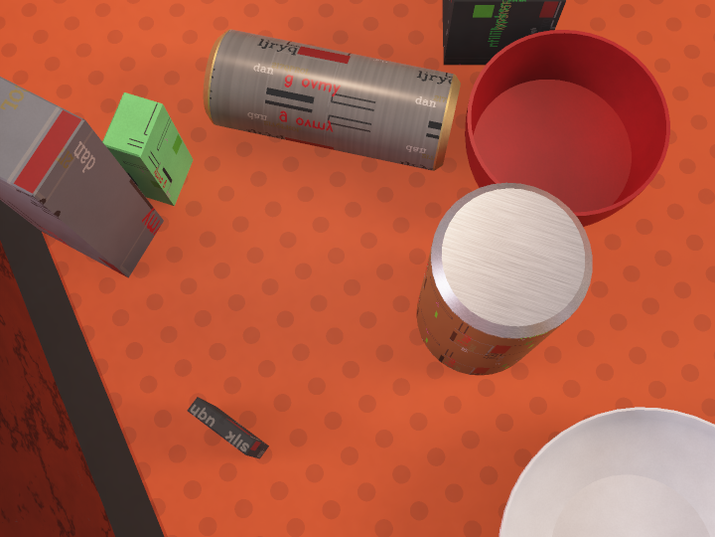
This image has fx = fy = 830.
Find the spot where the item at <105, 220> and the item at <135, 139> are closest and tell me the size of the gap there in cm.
0.7 centimetres.
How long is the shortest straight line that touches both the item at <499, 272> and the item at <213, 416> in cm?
9.8 centimetres.
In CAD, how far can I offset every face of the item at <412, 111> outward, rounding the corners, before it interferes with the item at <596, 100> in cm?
0.6 centimetres.
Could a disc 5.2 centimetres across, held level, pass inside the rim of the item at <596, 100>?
Yes.
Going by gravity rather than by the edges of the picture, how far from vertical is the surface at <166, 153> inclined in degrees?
0°.
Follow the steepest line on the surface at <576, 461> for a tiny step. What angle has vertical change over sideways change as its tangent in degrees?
34°.
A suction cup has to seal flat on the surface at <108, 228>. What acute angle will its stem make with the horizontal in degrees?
0°.
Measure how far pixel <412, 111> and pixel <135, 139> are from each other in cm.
14.0 centimetres.
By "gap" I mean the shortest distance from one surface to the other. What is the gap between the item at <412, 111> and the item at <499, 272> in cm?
4.7 centimetres.
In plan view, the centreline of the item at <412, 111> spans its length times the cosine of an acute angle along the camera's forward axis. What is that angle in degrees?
73°.
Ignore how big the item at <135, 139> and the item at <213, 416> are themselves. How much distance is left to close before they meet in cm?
11.7 centimetres.
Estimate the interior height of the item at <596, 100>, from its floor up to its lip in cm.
4.2 centimetres.
